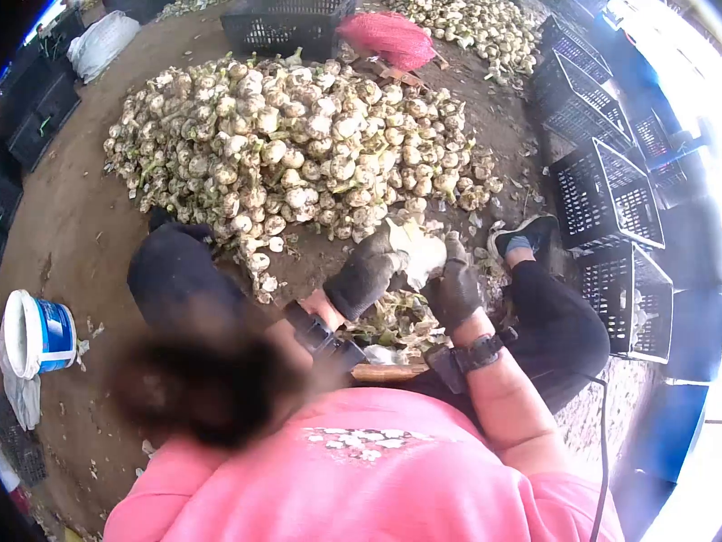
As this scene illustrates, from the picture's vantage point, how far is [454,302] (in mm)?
330

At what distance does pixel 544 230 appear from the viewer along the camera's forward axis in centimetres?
67.9

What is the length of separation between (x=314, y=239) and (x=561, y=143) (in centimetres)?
97.7

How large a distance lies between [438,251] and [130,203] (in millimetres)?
891

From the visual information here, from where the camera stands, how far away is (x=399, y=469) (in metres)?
0.158

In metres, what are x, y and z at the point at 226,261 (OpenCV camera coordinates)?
(-0.339, -0.026, 0.643)

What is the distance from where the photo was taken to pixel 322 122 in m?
0.522

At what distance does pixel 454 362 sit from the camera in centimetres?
32.7

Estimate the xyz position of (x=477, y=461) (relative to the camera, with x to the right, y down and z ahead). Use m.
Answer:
(0.088, 0.146, 0.162)

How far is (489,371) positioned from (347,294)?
20.1cm

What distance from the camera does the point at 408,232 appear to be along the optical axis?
333 mm

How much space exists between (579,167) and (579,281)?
14.08 inches

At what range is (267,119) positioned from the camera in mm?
511

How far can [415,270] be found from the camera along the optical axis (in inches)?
13.51

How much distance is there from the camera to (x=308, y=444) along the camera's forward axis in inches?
7.22

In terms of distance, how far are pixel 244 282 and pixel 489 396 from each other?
0.571 m

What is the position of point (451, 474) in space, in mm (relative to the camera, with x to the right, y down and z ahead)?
(63, 145, 151)

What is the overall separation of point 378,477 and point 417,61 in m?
0.838
